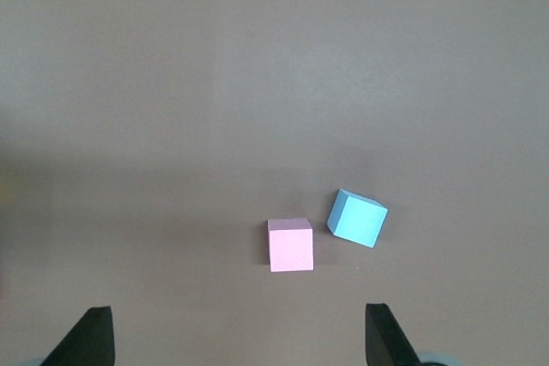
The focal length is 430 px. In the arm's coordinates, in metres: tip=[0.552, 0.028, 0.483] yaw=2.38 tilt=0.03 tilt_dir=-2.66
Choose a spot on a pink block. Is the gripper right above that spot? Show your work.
Pink block: pixel (289, 234)
Where the gripper would land: (254, 168)
Offset right in the image ~ 0.048 m
Offset up in the image ~ -0.087 m
Image right, in the arm's axes = (cos(yaw), sin(yaw)) = (cos(2.38), sin(2.38)) = (-0.724, 0.690)
Image up, in the arm's axes = (-sin(yaw), cos(yaw)) = (-0.690, -0.724)
Move = offset right * image right + offset up * image up = 0.048 * (-0.724, 0.690) + (-0.087) * (-0.690, -0.724) = (0.025, 0.096) m
Target = tip + move = (0.552, 0.028) + (0.025, 0.096) = (0.577, 0.124) m
Length of the move = sqrt(0.025**2 + 0.096**2) = 0.099 m
Lined up (within 0.02 m)? 0.099 >= 0.02, so no
